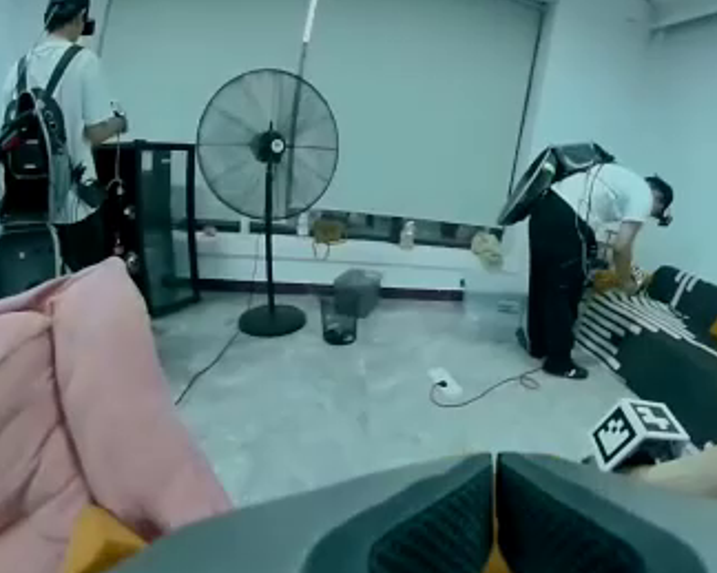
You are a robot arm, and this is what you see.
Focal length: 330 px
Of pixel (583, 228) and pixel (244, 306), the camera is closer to pixel (583, 228).
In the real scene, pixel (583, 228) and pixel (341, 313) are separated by 1.38 m, point to point.
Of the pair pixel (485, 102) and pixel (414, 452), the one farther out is pixel (485, 102).
